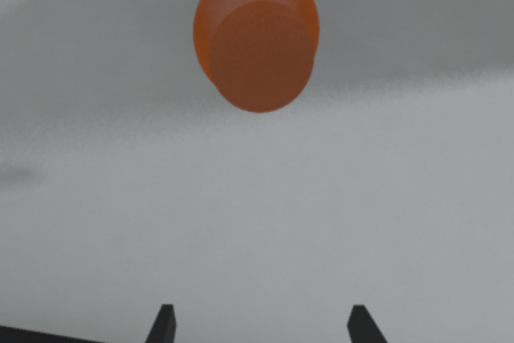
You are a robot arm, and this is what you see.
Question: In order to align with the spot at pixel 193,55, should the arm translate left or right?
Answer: For the spot at pixel 193,55, it's left.

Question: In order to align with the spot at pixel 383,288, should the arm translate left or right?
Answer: For the spot at pixel 383,288, it's right.

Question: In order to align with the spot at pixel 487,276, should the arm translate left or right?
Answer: For the spot at pixel 487,276, it's right.

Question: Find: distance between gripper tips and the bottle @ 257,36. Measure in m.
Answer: Roughly 0.099m.

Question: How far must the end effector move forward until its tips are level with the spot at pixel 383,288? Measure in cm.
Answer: That'd be 17.4cm.

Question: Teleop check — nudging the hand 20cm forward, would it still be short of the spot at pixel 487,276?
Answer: No

